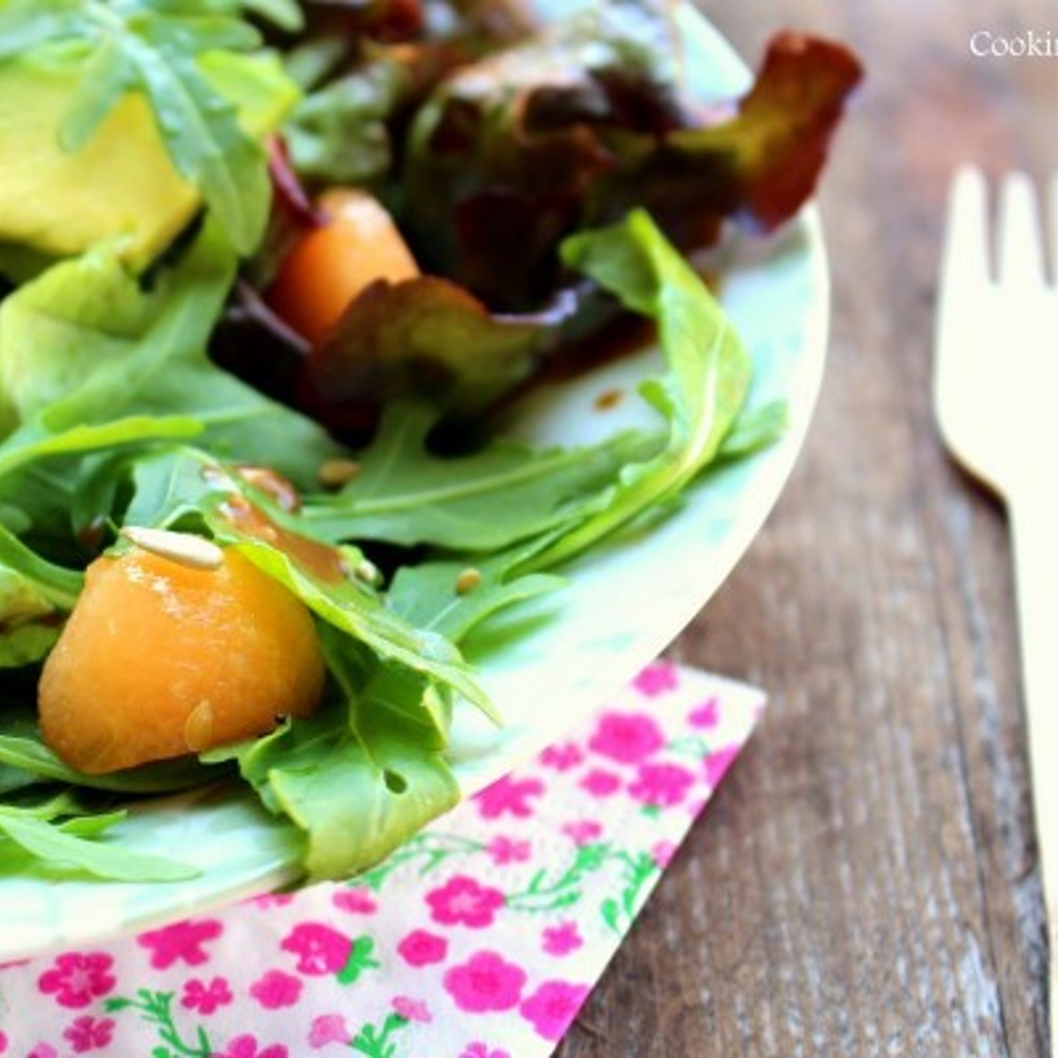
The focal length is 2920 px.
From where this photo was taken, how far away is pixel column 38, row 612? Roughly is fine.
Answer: 31 centimetres
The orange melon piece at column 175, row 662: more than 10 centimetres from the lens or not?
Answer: yes
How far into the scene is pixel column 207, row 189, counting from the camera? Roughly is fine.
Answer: 35 centimetres
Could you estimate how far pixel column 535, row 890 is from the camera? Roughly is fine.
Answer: 33 centimetres
